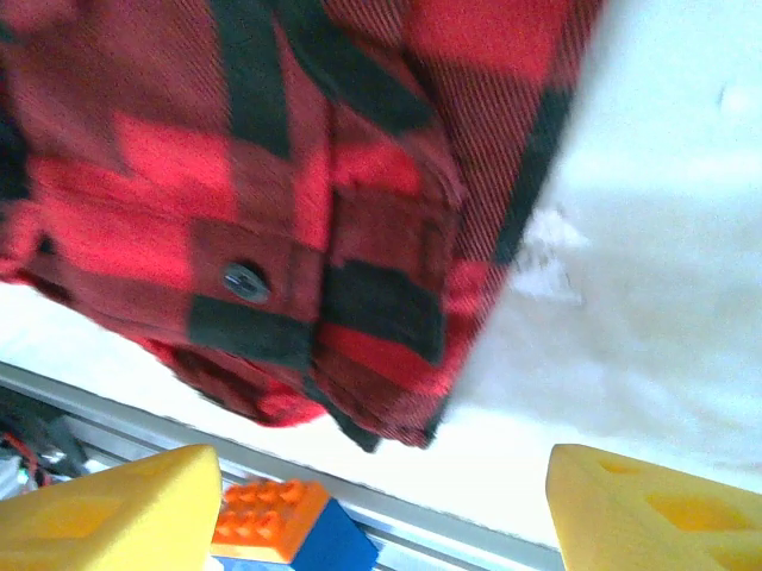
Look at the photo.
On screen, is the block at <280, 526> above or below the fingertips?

below

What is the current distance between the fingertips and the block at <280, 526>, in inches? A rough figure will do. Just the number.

4

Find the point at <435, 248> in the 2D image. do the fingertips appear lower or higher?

lower

